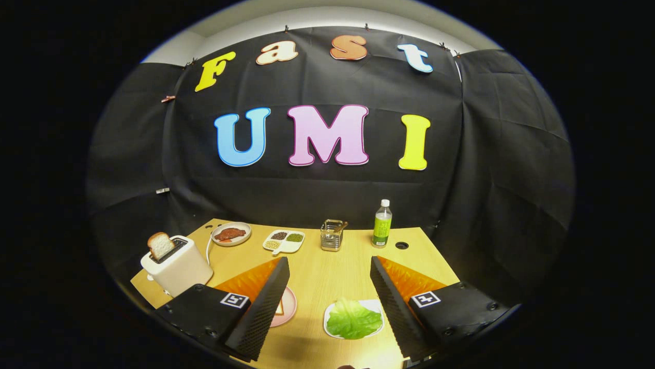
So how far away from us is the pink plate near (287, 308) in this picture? ~31 cm
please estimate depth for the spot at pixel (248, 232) ~72 cm
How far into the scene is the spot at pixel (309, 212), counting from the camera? ~83 cm
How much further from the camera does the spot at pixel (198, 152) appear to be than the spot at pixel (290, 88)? ~11 cm
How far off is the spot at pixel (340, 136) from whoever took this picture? ~73 cm
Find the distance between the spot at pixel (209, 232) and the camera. ~72 cm
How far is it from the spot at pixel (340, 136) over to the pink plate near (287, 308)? ~75 cm
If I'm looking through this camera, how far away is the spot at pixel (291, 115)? ~71 cm
